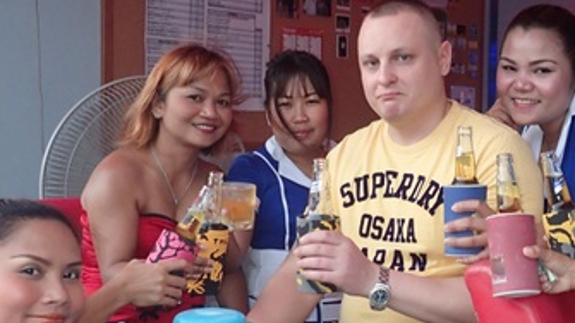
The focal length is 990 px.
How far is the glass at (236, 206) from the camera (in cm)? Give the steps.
Edge pixels: (239, 182), (239, 232)
Actual size ≈ 10.7 cm
Size in the image = 232 − 182 = 50 px
Distance from the camera = focal length × actual size ÷ size in the image = 990 × 10.7 ÷ 50 = 211.9 cm
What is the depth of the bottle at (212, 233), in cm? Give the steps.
Edge pixels: (217, 171), (204, 294)
Actual size ≈ 23.1 cm
Size in the image = √((217 − 204)² + (294 − 171)²) = 124 px
Distance from the camera = focal length × actual size ÷ size in the image = 990 × 23.1 ÷ 124 = 184.4 cm
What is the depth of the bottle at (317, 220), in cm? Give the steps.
Edge pixels: (323, 158), (312, 292)
Actual size ≈ 22.9 cm
Size in the image = √((323 − 312)² + (292 − 158)²) = 134 px
Distance from the camera = focal length × actual size ÷ size in the image = 990 × 22.9 ÷ 134 = 169.2 cm
